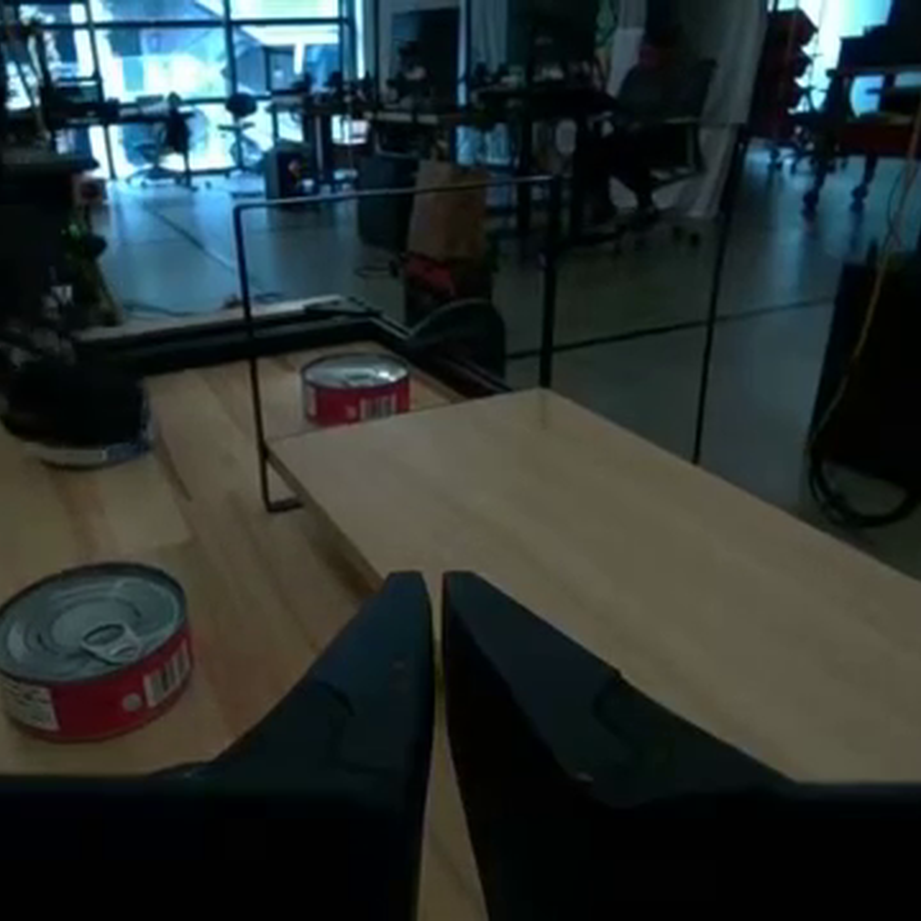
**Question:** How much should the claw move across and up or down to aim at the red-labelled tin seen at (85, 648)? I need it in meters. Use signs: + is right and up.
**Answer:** (-0.121, -0.133)

